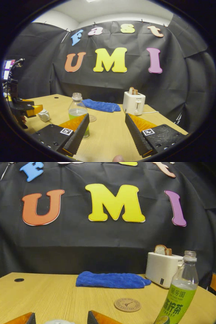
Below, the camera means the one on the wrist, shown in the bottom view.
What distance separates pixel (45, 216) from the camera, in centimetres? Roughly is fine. approximately 68 cm
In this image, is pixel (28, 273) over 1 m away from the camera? no
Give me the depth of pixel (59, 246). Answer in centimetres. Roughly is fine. approximately 66 cm
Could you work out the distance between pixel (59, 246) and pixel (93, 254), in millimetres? approximately 208 mm
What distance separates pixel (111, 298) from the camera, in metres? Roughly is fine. approximately 0.38 m
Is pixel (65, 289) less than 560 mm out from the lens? yes
